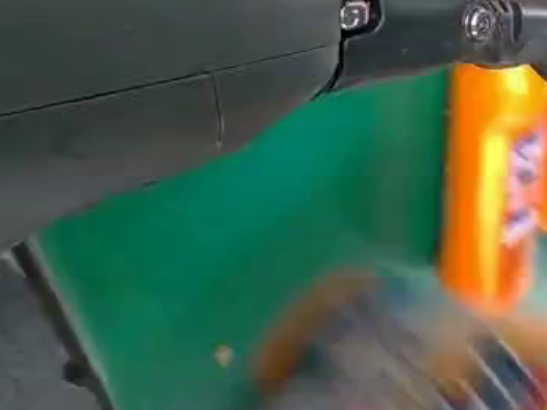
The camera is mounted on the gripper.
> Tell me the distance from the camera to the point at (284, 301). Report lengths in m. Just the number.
0.452
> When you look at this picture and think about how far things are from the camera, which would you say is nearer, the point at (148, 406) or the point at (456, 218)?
point at (148, 406)
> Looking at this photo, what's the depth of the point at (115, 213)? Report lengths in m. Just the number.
0.337
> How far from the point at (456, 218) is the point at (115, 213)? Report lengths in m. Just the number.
0.284
